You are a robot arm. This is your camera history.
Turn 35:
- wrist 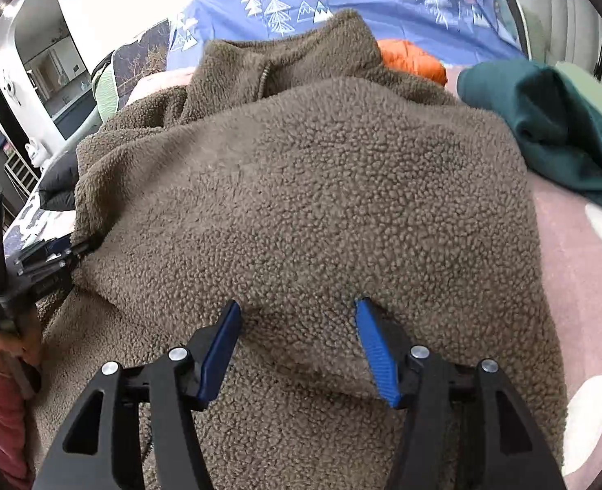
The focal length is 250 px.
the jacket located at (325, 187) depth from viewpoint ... 12.3 centimeters
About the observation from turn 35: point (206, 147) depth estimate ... 17.7 centimeters
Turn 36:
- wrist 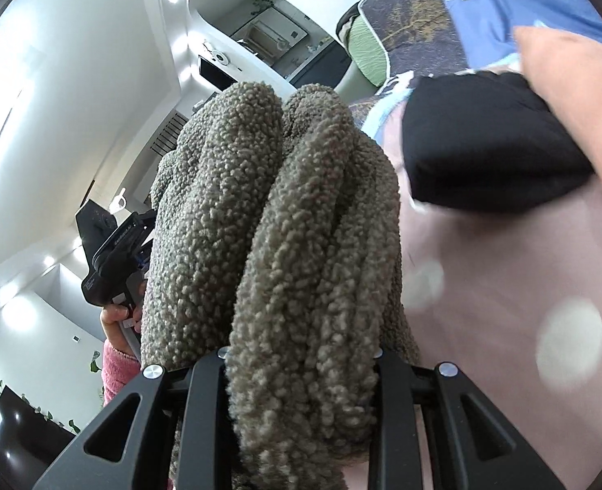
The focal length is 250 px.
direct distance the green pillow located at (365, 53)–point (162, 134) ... 354.0 centimeters
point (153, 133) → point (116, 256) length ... 402.9 centimeters
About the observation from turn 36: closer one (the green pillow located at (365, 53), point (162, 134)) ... the green pillow located at (365, 53)
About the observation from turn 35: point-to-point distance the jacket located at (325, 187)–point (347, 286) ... 5.0 centimeters
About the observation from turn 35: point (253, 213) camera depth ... 13.1 centimeters
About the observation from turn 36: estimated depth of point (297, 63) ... 281.6 centimeters
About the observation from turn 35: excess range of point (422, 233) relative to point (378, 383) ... 2.7 centimeters
